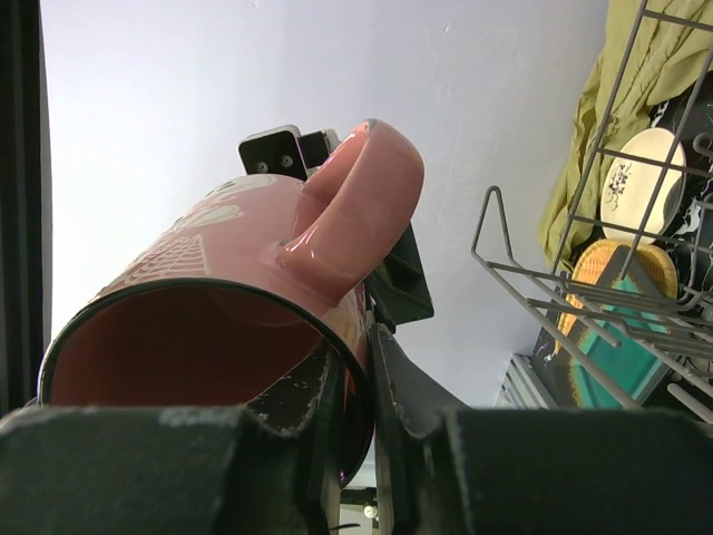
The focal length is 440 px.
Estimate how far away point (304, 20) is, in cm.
68.4
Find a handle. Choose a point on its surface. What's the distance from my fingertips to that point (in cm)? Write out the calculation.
Where the fingertips would meet: pixel (355, 329), depth ≈ 14.9 cm
Handle: pixel (368, 184), depth ≈ 11.6 cm
Ahead = object depth - fingertip depth = 11.6 - 14.9 = -3.3 cm
Right of the fingertips ≈ 0.4 cm
Down from the fingertips ≈ -4.3 cm
Distance = √(ahead² + right² + down²) = √((-3.3)² + 0.4² + (-4.3)²) = 5.4 cm
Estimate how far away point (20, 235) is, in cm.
212.8
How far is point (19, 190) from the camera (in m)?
2.06
